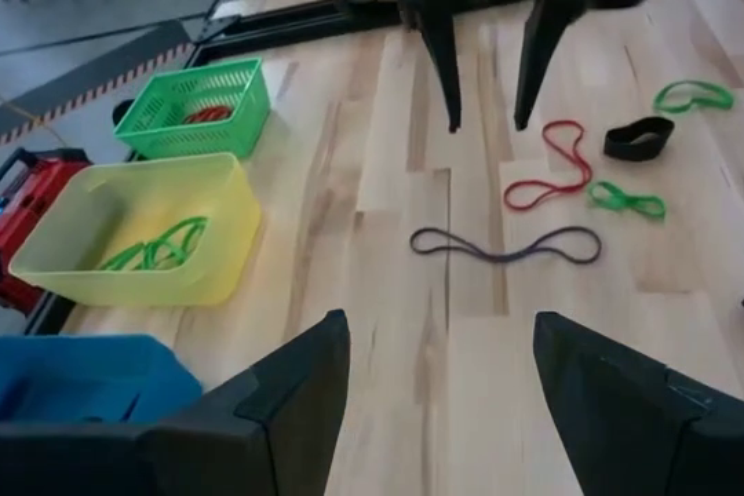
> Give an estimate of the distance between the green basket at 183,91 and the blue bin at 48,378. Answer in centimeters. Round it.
35 centimeters
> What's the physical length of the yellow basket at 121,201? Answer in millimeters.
194 millimeters
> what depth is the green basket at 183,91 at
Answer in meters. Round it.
0.55 meters
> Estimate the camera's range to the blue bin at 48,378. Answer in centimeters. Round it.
37 centimeters
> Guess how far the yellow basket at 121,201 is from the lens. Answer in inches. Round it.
18 inches
